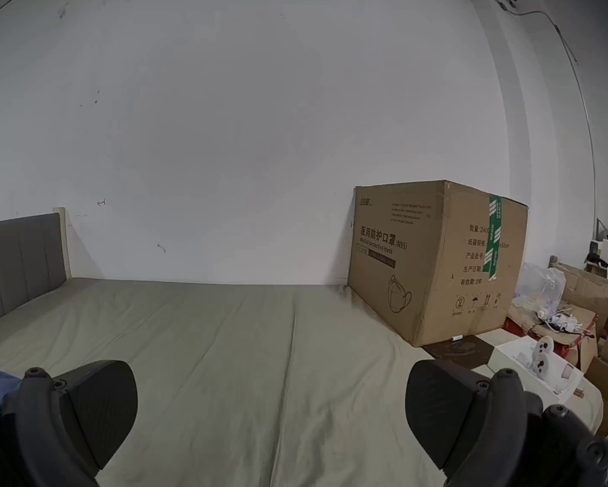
Query: If I'm looking through this camera, how far away is pixel <250, 256>?
Result: I'd estimate 109.3cm.
Query: Distance between pixel <221, 166> and pixel <103, 152> please
Result: About 61.8cm.
Query: how far away is pixel <226, 245> from the camera in this shot
Result: That's 105.9cm.
Query: What's the depth of pixel <221, 166> in this frame?
Result: 99.5cm or so.
Query: If I'm looking through this camera, how far away is pixel <426, 149>?
Result: Approximately 119.7cm.
Query: Along the viewing direction, how far away is pixel <230, 197>?
Result: Its depth is about 102.8cm.
Query: Under 40cm from the camera, pixel <213, 146>?
Result: no
Query: What's the distance from my viewpoint to pixel <103, 152>?
Result: About 83.6cm.
